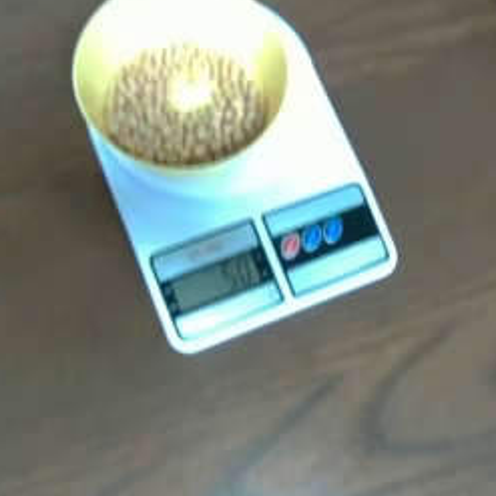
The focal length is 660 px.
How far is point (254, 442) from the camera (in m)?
0.39
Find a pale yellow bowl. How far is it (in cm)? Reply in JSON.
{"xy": [173, 9], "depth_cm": 38.0}
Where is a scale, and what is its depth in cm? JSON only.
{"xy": [264, 239], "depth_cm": 40.3}
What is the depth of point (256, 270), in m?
0.40
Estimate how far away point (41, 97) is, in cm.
43.1
